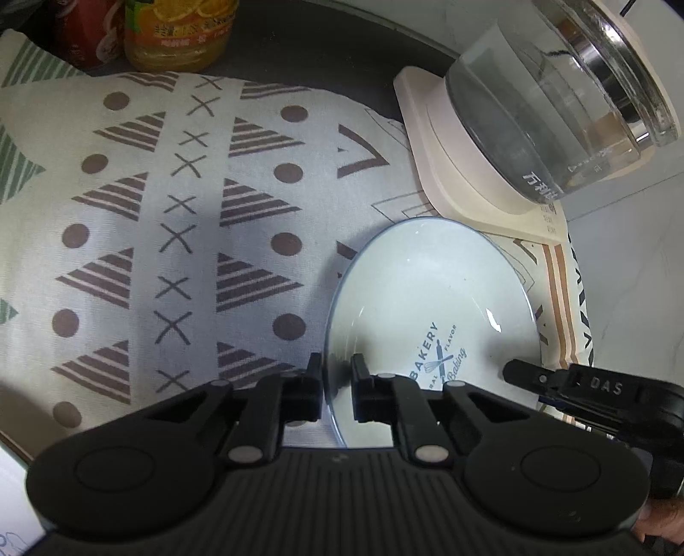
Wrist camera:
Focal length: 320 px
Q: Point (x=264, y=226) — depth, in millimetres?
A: Around 173 millimetres
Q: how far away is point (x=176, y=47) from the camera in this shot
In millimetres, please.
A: Around 142 millimetres
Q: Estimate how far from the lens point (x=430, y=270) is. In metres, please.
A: Around 0.197 metres
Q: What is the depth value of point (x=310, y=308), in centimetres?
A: Around 17.3 centimetres
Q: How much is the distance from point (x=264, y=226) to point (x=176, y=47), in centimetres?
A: Around 13.9 centimetres
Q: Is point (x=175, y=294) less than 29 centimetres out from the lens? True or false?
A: True
